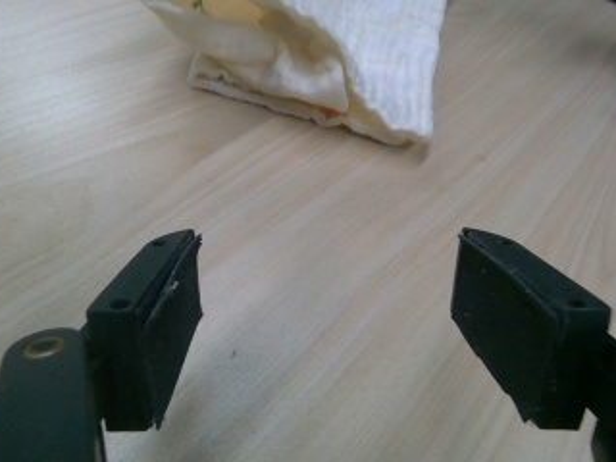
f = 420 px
Query: please estimate depth for the cloth near (332, 58)
Round it.
Result: 21 centimetres.
Query: camera-to-point (384, 251) minus camera-to-point (497, 341)? Round it.
Result: 9 centimetres.
Query: how far away is point (97, 143) from the cloth near (332, 58)
Round it.
Result: 12 centimetres.
Query: In this picture, how far from the camera is point (420, 380)? Round it.
Result: 15 centimetres.
Query: Point (118, 145) — depth? Round it.
Result: 18 centimetres.
Query: Which of these is closer to the viewer: point (349, 362) or point (97, 143)?
Result: Point (349, 362).
Query: How far into the scene is point (389, 218), counting from the camera? Round it.
Result: 19 centimetres.
